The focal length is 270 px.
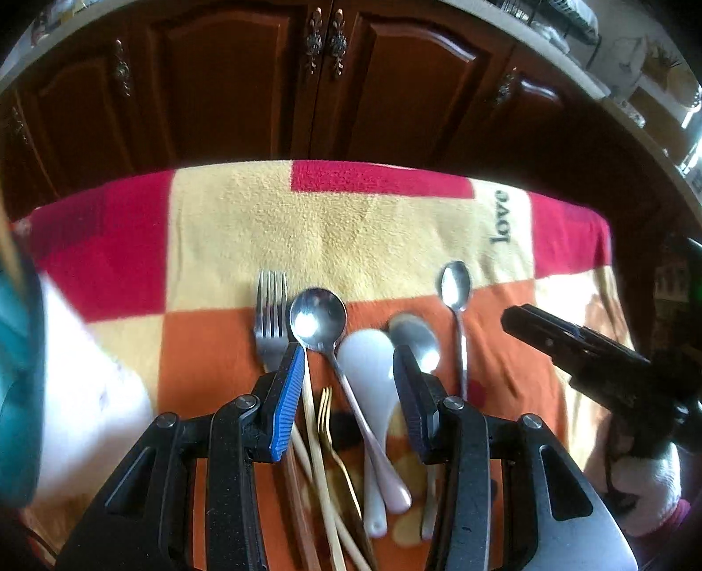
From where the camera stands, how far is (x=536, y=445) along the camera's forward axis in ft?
0.18

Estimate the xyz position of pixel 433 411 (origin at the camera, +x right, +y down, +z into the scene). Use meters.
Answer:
(0.026, 0.039, 0.077)

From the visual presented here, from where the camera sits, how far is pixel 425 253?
0.727 ft

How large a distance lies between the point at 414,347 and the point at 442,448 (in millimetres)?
123

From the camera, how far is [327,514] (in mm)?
122

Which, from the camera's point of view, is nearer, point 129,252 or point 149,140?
point 129,252

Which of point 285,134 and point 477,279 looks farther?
point 285,134

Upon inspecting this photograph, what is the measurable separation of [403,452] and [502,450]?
0.359 feet

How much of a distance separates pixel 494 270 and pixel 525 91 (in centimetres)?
60.4

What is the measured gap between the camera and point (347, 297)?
202 millimetres

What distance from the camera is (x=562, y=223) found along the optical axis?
0.860ft

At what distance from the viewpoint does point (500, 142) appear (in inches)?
23.64

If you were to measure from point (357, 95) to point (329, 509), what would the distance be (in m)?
0.64

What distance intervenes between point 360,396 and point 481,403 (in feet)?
0.33

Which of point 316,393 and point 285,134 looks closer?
point 316,393

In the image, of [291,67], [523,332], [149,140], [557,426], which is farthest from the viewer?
[149,140]

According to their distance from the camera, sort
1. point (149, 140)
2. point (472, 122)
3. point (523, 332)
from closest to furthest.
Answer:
point (523, 332) < point (149, 140) < point (472, 122)

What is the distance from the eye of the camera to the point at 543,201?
25.3 cm

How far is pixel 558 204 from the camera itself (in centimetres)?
26.2

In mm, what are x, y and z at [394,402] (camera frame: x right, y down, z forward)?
(29, 77, 168)

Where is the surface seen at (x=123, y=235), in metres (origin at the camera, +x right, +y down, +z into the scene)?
(-0.178, -0.039, 0.156)

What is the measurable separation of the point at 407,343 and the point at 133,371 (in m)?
0.20

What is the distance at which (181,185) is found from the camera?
0.542ft
